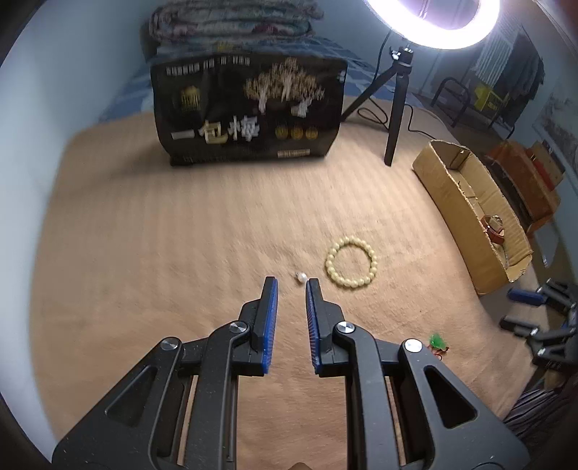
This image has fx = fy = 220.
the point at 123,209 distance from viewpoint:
225 millimeters
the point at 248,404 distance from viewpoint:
149 millimeters
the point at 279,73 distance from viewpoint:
210 millimeters
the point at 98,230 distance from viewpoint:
204 millimeters
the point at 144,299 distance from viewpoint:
180 millimeters
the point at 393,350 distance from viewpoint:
65 millimeters
